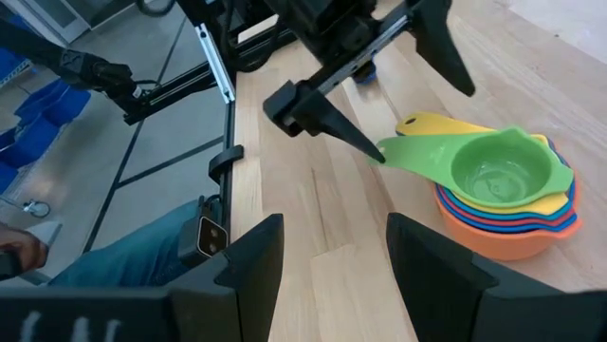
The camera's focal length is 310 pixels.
Quick one: gripper-relative move to the big orange cup, all three components? Roughly is fine.
=> 5 inches right, 2 inches down and 3 inches forward.
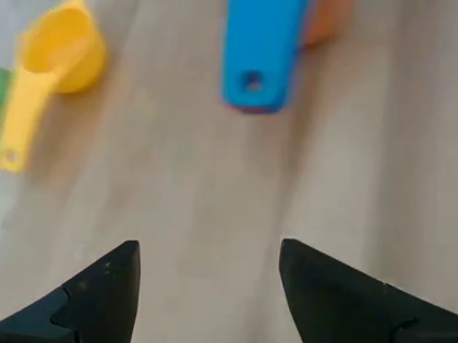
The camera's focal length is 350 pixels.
Quick one: gripper-relative move to the yellow measuring cup, all three components? Roughly is fine.
=> 4 inches left, 2 inches up and 6 inches forward.
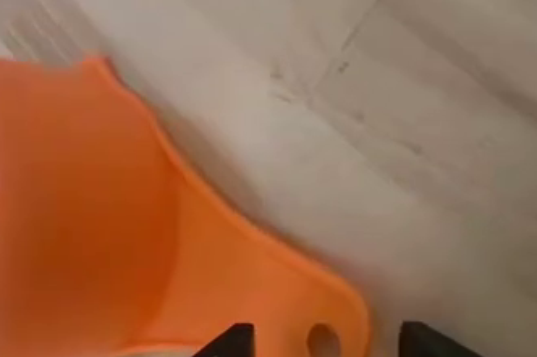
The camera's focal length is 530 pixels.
Quick one: gripper-relative move to the orange cup seen at [29, 247], all three components? Roughly is fine.
=> 2 inches left, 1 inch up and 0 inches back.
